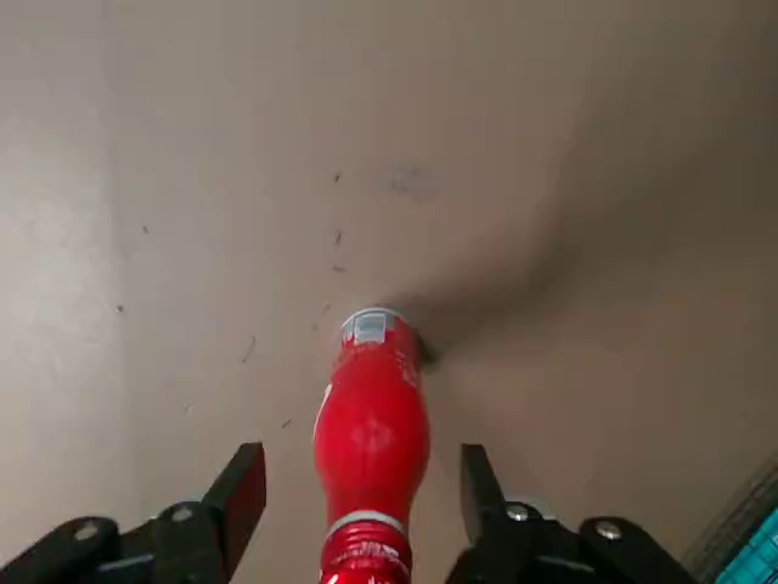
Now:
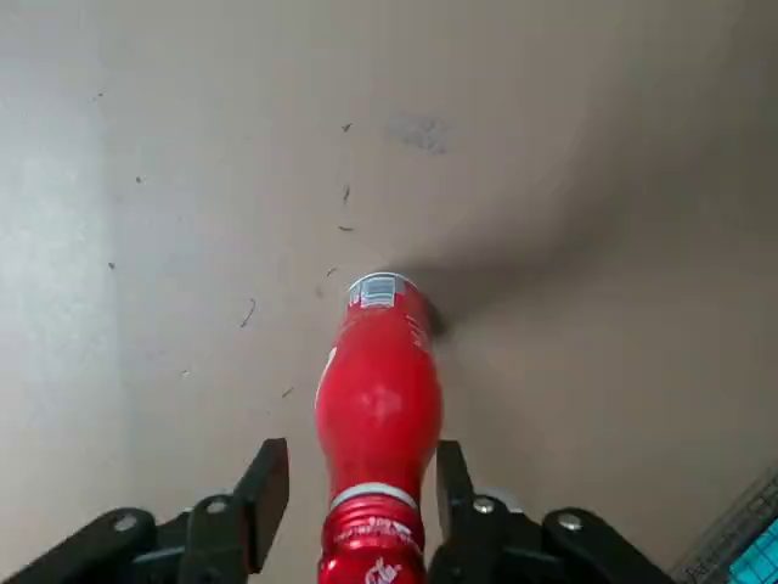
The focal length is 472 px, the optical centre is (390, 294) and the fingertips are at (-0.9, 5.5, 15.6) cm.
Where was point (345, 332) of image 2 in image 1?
[340, 369]
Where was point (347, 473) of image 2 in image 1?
[342, 502]
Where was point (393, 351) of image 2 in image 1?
[383, 386]
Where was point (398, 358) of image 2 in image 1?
[388, 393]
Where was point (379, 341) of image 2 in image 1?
[371, 377]
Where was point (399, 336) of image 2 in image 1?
[389, 372]
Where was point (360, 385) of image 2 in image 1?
[353, 420]
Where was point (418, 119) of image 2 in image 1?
[403, 167]
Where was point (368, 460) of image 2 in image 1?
[361, 490]
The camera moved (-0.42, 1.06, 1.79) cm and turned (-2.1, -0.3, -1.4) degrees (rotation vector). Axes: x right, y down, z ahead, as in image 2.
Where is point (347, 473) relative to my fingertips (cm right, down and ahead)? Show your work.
Same point in image 1: (342, 502)
Lens distortion: small
With the camera's turn undone = (342, 502) rotated by (2.1, 0.3, 1.4) degrees = (340, 480)
Shift in x = 340 - 347 = -7 px, too small to triangulate
Depth ~ 14.1 cm
Right of the camera = (x - centre x) * depth / focal length = (347 - 390) * 14.1 / 472 = -1.3 cm
Down from the camera = (y - centre y) * depth / focal length = (473 - 294) * 14.1 / 472 = 5.3 cm
From the fingertips = (right, down, depth) - fingertips = (-1.3, 5.3, 14.1) - (-0.9, 5.5, 15.6) = (-0.4, -0.2, -1.5) cm
Is that point where the fingertips would close? yes
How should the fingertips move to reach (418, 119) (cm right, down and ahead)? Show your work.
Same point in image 1: (403, 167)
Lens distortion: small
With the camera's turn undone = (403, 167) rotated by (2.1, 0.3, 1.4) degrees = (409, 149)
Shift in y = 149 - 119 = 30 px
Pixels from centre = 149 - 294 = -145 px
Depth = (focal length * move down - pixels from centre * move ahead) / shift = (472 * 1.06 - (-145) * 1.79) / 30 = (500.32 - (-259.55)) / 30 = 759.87 / 30 = 25.3 cm
Right of the camera = (x - centre x) * depth / focal length = (418 - 390) * 25.3 / 472 = 1.5 cm
Down from the camera = (y - centre y) * depth / focal length = (119 - 294) * 25.3 / 472 = -9.4 cm
From the fingertips = (right, down, depth) - fingertips = (1.5, -9.4, 25.3) - (-0.9, 5.5, 15.6) = (2.4, -14.9, 9.7) cm
Is that point where the fingertips would close? no
